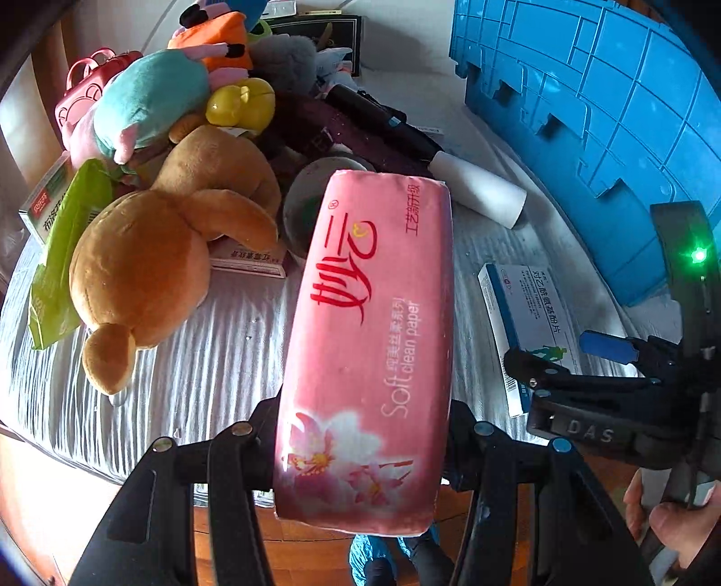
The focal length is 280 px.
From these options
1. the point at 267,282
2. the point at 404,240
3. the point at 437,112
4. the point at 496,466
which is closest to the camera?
the point at 496,466

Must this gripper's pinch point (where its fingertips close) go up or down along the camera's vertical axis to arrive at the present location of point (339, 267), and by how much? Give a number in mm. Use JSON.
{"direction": "up", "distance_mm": 45}

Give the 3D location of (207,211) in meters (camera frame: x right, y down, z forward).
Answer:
(-0.090, -0.055, 0.140)

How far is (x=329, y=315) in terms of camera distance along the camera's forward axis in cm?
7.8

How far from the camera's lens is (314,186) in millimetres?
194

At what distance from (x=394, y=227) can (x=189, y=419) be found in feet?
0.595

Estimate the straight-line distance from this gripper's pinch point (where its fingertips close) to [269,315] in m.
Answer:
0.097

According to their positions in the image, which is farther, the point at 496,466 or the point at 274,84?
the point at 274,84

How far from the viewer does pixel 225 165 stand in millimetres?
145

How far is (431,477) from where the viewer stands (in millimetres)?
67

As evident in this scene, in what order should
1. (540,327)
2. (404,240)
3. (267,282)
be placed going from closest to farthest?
(404,240) < (540,327) < (267,282)

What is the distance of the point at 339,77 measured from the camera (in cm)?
31.2

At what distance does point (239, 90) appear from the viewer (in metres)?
0.134

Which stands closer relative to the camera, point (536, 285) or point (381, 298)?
point (381, 298)

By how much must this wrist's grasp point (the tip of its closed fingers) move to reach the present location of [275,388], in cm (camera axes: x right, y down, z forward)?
(-5.5, 2.1, 4.0)

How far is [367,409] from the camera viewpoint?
0.071m

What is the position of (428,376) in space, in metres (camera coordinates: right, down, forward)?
(0.019, 0.020, 0.074)

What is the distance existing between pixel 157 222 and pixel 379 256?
0.439ft

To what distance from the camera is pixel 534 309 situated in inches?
7.00

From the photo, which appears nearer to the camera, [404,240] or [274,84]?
[404,240]

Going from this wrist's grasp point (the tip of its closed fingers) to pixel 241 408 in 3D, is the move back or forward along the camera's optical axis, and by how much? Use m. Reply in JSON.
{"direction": "forward", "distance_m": 0.032}

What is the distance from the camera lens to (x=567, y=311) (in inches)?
8.00

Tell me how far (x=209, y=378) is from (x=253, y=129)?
7.20 inches

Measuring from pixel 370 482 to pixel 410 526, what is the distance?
0.069 feet

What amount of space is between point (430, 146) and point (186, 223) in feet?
0.800

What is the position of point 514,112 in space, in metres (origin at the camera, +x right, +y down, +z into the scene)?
(0.215, -0.263, 0.268)

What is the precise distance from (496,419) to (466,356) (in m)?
0.051
